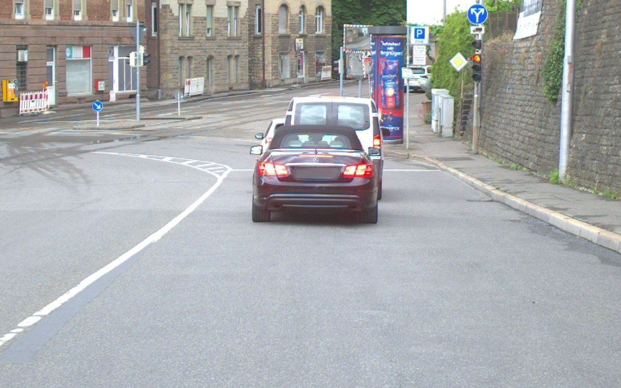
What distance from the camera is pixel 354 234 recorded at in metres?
21.6

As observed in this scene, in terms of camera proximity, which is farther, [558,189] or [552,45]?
[552,45]

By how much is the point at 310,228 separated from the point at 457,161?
24421 mm

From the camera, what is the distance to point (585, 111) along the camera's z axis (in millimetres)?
32736

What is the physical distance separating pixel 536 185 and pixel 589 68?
2.66 m

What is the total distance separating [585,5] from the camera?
3249 centimetres

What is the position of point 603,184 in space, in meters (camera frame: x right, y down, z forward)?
(5.40, -0.17, 30.07)

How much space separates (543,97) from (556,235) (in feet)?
61.3

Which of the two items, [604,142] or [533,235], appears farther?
[604,142]

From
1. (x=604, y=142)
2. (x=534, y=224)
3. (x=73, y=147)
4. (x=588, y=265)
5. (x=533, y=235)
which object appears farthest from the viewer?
(x=73, y=147)

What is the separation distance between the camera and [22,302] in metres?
13.1

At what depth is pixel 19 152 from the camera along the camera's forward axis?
5315 cm

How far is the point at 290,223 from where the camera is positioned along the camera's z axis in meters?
23.1

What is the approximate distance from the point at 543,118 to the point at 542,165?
6.65ft

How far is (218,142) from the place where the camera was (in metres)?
57.8

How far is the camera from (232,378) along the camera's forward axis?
9329mm

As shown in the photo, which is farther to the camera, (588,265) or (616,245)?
(616,245)

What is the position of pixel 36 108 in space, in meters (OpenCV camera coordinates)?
(-13.00, -4.04, 77.32)

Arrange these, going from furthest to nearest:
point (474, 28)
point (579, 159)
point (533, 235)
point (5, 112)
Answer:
point (5, 112), point (474, 28), point (579, 159), point (533, 235)

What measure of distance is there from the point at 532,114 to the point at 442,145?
39.8ft

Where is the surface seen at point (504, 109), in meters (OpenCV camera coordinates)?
(5.82, -2.51, 48.85)

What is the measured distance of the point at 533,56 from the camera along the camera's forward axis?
4388 cm

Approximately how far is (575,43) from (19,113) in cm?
4496
